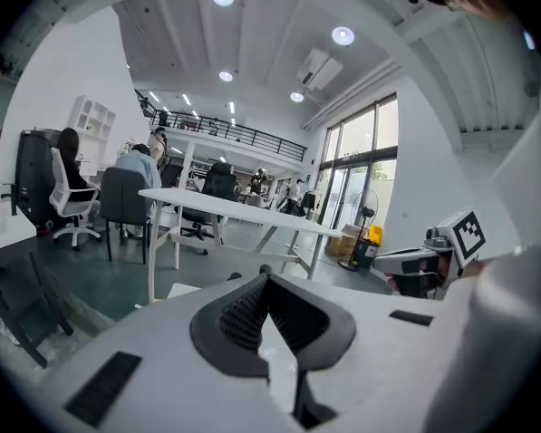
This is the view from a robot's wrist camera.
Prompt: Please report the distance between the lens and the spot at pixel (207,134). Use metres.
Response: It's 4.735 metres away.

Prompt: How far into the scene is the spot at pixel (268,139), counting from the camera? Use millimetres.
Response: About 5724 millimetres.

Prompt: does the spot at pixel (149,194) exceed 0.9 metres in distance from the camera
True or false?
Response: false

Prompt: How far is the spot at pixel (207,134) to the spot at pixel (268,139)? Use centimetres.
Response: Just about 273.5 centimetres.

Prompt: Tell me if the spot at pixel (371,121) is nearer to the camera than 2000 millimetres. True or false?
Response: false

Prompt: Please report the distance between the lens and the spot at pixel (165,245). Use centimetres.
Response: Looks like 132.9 centimetres.

